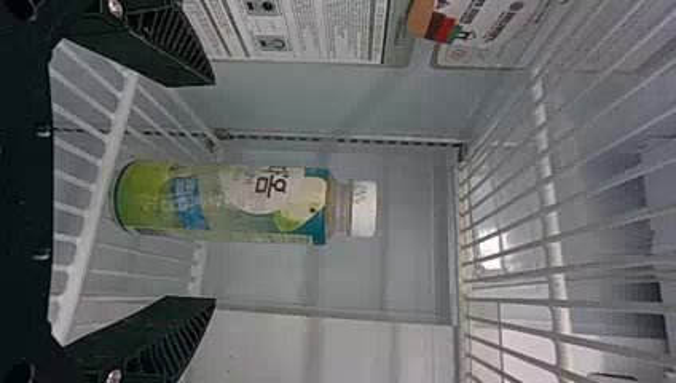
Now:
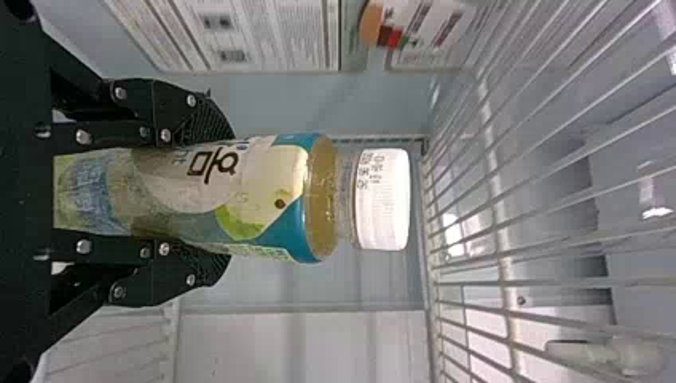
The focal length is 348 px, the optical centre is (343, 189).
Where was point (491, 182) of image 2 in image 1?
[545, 189]
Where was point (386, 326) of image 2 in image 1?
[410, 339]
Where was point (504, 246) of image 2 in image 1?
[556, 261]
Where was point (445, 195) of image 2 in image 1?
[483, 205]
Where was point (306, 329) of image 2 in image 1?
[326, 334]
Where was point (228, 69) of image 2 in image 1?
[267, 56]
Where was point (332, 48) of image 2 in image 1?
[376, 39]
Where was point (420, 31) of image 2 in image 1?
[473, 22]
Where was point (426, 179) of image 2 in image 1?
[462, 187]
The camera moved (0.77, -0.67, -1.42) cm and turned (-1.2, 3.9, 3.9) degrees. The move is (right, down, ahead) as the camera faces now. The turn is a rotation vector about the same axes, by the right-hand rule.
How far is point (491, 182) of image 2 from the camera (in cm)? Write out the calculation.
Same point in image 1: (545, 189)
Lens distortion: small
With the camera's turn undone = (545, 189) rotated by (1.2, -3.9, -3.9) degrees = (514, 169)
Disparity in x = 514 - 491 = 23 px
Pixels from centre = 514 - 343 = 171 px
Depth = (focal length * move right - pixels from centre * move ahead) / disparity = (348 * 0.77 - 171 * (-1.42)) / 23 = (267.96 - (-242.82)) / 23 = 510.78 / 23 = 22.2 cm
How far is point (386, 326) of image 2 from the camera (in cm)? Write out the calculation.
Same point in image 1: (410, 339)
Lens distortion: small
With the camera's turn undone = (410, 339) rotated by (1.2, -3.9, -3.9) degrees = (395, 325)
Disparity in x = 395 - 386 = 9 px, too small to triangulate
Estimated depth: about 36.6 cm
